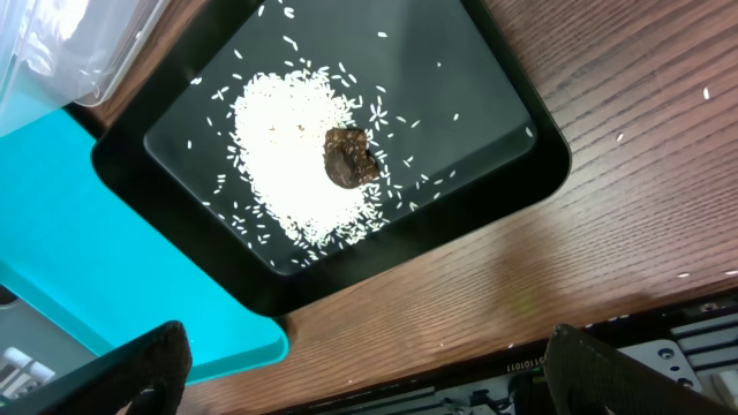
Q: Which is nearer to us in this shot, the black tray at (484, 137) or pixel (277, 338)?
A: The black tray at (484, 137).
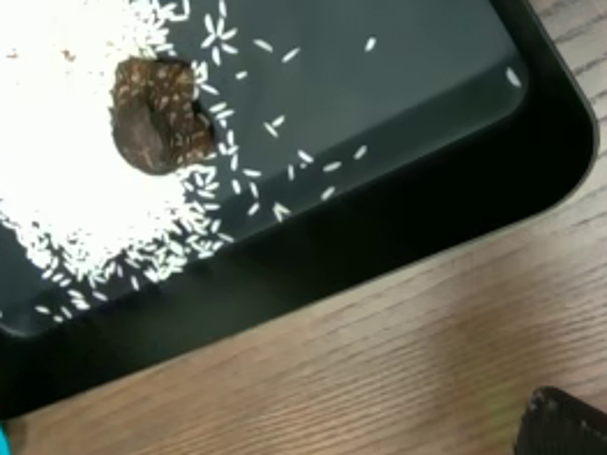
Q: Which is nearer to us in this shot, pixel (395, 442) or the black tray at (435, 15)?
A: The black tray at (435, 15).
